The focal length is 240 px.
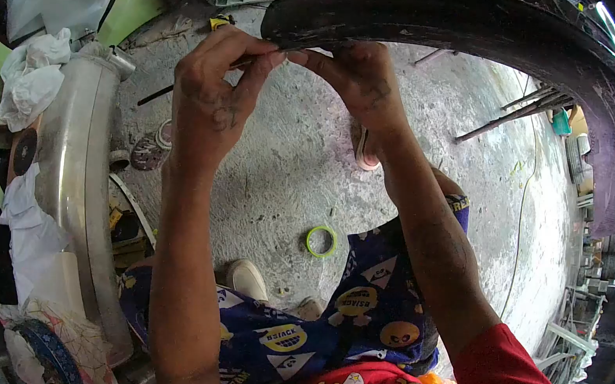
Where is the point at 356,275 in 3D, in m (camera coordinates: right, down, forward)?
(0.088, 0.147, 0.403)

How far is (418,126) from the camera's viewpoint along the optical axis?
0.891 m

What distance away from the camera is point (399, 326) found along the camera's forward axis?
13.55 inches

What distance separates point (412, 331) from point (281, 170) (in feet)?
1.797

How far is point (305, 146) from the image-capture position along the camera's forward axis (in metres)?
0.741

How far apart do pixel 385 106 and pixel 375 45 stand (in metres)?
0.059

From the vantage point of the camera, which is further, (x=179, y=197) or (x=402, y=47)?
(x=402, y=47)

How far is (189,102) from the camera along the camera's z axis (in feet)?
0.516

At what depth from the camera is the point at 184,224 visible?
0.618 ft

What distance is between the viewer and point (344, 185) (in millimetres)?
760

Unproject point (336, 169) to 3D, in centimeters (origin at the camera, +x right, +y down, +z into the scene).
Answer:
(9.4, -7.3, 76.0)

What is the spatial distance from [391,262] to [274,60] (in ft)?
1.047

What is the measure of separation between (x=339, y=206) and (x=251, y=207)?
0.880 feet

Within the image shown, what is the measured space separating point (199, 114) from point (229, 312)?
26.6 centimetres

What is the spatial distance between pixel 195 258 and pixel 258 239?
0.493m

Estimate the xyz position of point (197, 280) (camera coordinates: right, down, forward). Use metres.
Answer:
(-0.100, 0.082, 0.194)

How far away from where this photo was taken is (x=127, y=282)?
0.742 feet

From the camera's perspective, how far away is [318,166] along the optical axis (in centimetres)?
74.3

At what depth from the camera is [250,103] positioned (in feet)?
0.629

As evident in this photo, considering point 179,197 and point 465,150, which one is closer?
point 179,197
